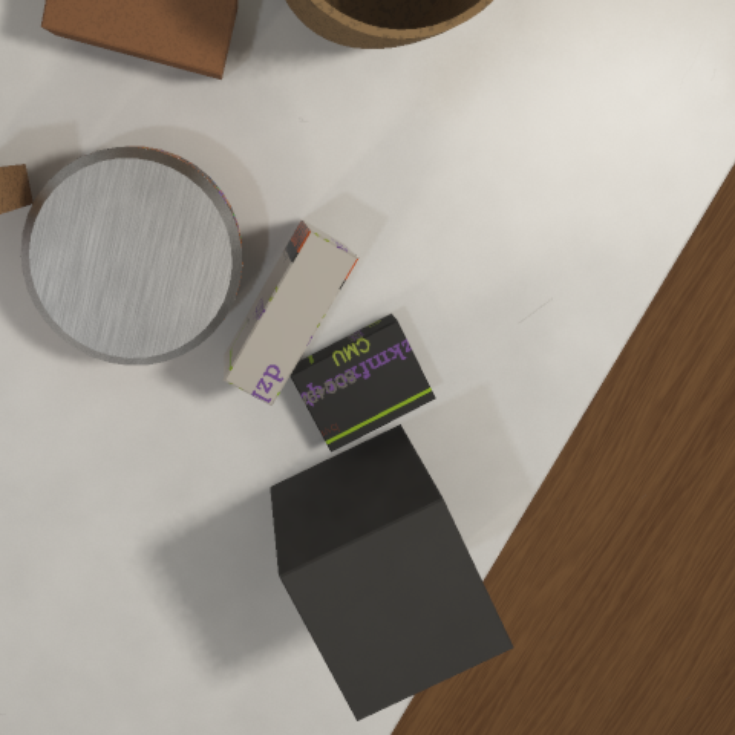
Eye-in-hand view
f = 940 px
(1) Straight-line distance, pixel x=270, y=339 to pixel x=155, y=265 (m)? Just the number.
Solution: 0.053
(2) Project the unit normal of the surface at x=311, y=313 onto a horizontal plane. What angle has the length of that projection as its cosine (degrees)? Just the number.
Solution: 90
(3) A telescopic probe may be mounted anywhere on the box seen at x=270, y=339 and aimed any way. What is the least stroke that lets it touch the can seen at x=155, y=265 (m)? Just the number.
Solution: 0.010
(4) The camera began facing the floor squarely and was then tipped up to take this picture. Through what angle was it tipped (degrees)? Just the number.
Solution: 16
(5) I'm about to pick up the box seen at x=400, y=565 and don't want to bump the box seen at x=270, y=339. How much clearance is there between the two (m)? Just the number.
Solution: 0.046
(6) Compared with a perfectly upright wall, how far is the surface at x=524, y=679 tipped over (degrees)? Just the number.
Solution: 90
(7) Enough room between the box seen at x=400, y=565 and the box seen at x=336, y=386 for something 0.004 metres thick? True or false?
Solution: true
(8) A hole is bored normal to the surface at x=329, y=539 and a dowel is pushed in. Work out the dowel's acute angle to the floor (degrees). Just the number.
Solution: 0
